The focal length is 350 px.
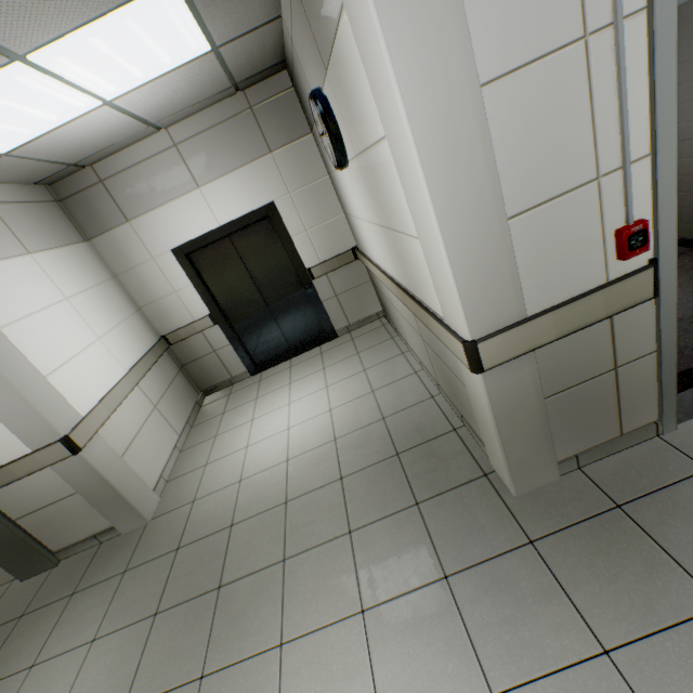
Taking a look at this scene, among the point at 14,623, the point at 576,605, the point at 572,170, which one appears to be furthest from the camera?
the point at 14,623

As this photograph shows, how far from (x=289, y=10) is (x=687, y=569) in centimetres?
396

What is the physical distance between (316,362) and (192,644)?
3248mm

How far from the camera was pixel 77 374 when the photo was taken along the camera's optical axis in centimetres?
333

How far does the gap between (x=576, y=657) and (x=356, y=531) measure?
1.28 meters

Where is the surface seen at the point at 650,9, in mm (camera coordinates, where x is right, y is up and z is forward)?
(1081, 1201, 1233)

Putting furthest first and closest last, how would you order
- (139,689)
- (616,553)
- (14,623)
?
(14,623)
(139,689)
(616,553)

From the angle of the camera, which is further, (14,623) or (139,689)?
(14,623)

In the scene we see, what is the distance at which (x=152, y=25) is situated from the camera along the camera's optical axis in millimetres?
2191

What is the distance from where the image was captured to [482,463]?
2.42 meters

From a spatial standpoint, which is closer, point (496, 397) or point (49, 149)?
point (496, 397)

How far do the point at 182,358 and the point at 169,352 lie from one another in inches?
8.2

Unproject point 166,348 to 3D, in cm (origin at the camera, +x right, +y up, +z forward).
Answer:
(-256, -2, 492)

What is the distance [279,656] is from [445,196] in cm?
248

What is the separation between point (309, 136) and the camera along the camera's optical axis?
427 cm

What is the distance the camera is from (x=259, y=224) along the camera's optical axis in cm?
470

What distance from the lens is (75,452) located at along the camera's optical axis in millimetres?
2930

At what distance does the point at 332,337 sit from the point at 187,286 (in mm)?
2167

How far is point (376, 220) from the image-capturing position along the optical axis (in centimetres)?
270

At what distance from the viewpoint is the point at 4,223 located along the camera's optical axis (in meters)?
3.27

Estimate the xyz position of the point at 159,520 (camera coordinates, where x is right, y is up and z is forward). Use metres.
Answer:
(-1.79, -1.67, 3.32)

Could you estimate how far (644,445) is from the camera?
6.81ft

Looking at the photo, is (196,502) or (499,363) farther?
(196,502)
